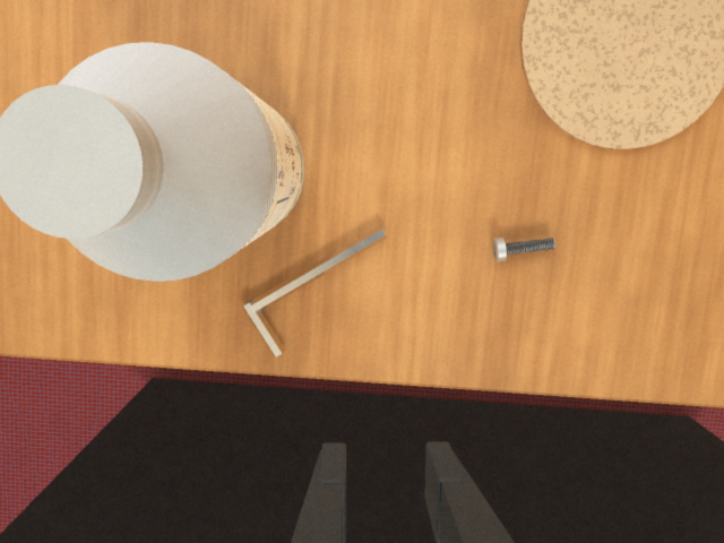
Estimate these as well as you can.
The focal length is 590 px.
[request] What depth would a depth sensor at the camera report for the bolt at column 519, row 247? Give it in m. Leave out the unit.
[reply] 0.283
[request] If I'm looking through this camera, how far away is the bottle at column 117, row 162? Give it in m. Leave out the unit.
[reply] 0.117
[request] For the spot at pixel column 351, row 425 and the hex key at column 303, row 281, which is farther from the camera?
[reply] spot at pixel column 351, row 425
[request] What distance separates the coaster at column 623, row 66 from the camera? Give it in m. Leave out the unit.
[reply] 0.273
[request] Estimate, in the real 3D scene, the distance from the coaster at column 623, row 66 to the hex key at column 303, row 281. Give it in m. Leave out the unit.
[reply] 0.180
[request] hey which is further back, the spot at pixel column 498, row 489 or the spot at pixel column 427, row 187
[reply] spot at pixel column 498, row 489
